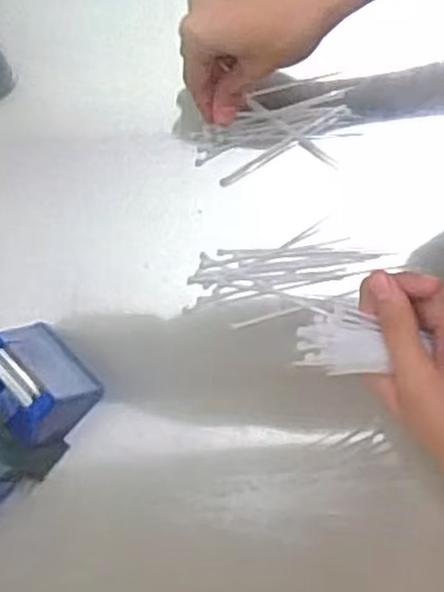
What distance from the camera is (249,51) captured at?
1.314 feet

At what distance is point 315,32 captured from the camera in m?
0.385

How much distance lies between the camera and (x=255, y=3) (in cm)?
39.4

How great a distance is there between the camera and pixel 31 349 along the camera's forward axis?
46.6 cm

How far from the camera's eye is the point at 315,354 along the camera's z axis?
352mm

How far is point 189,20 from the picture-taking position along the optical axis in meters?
0.402

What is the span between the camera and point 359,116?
2.010ft
